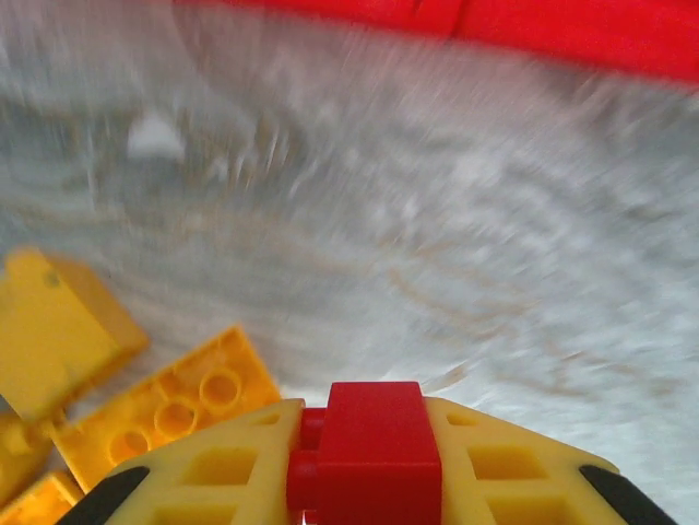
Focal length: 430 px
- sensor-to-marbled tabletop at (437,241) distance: 18.0 centimetres
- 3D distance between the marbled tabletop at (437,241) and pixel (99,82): 14.8 centimetres
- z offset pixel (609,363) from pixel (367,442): 11.8 centimetres
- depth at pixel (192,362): 13.8 centimetres
